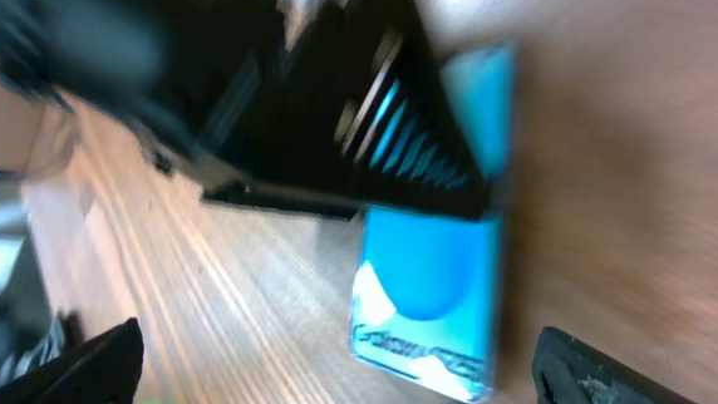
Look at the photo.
Given 20cm, is pixel x=314, y=85 nearer the camera than that? Yes or no? Answer: yes
Need the farther of pixel x=466, y=176 and pixel x=639, y=402 from the camera. Answer: pixel x=466, y=176
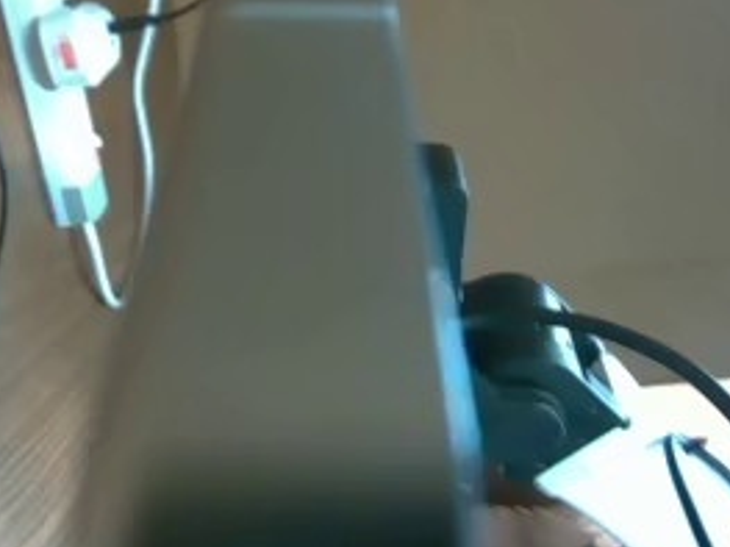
Given 50cm, is pixel x=112, y=312 nearer the camera than that? Yes or no? Answer: no
Need the farther of pixel x=623, y=395 and pixel x=434, y=120 from the camera. Answer: pixel x=434, y=120
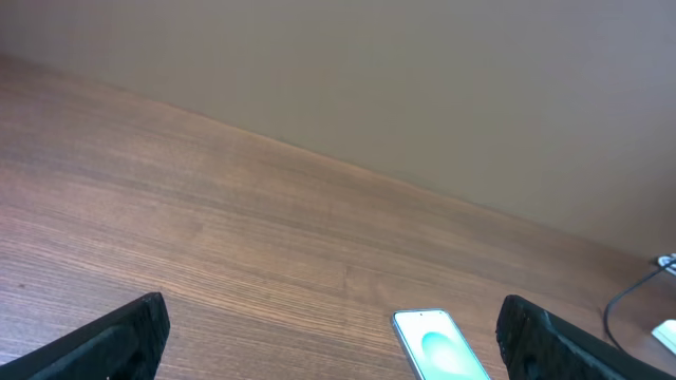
Given 20cm, is pixel x=263, y=232 nearer the camera than that? Yes or no? Answer: no
Need the farther of pixel x=149, y=121 and pixel x=125, y=242 from the camera. Answer: pixel x=149, y=121
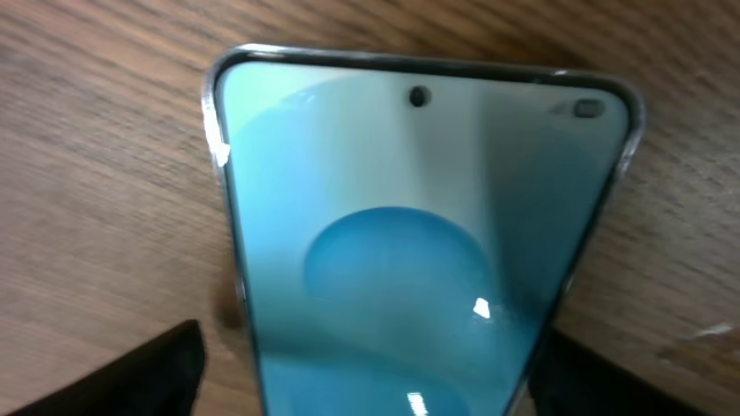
Given 10cm, is pixel x=322, y=67 nearer the camera than that? Yes or no? Answer: yes
Need the farther of pixel x=618, y=317 and pixel x=720, y=131 from the camera. Answer: pixel x=618, y=317
